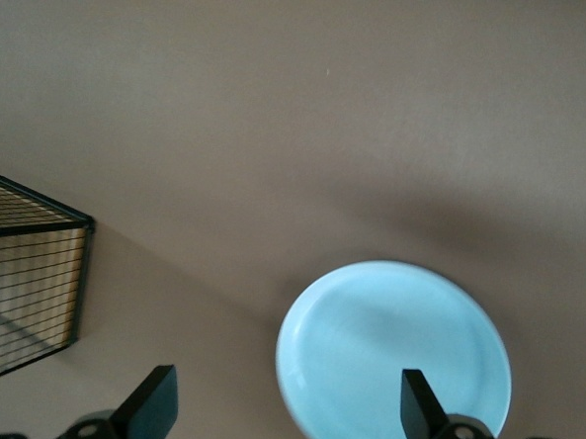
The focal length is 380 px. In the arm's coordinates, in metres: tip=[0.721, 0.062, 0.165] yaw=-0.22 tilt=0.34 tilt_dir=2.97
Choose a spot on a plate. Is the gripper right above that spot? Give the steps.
Plate: at (373, 320)
Going straight down, the gripper lands at: (366, 287)
Offset right in the picture ≈ 0.006 m
Offset up in the picture ≈ -0.029 m
Picture right, in the arm's axes = (cos(yaw), sin(yaw)) = (cos(-0.22), sin(-0.22)) = (0.976, -0.218)
Picture up, in the arm's axes = (-sin(yaw), cos(yaw)) = (0.218, 0.976)
Move = offset right * picture right + offset up * picture up = 0.006 * (0.976, -0.218) + (-0.029) * (0.218, 0.976) = (0.000, -0.030) m
Goal = tip + move = (0.721, 0.062) + (0.000, -0.030) = (0.721, 0.032) m
Distance to move = sqrt(0.000^2 + (-0.030)^2) = 0.030 m
Lined up (within 0.02 m)? 0.030 >= 0.02, so no
